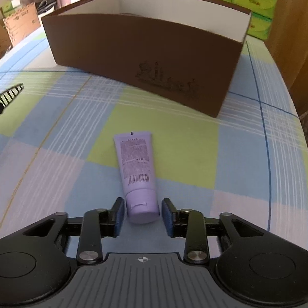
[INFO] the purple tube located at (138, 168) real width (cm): 2.8
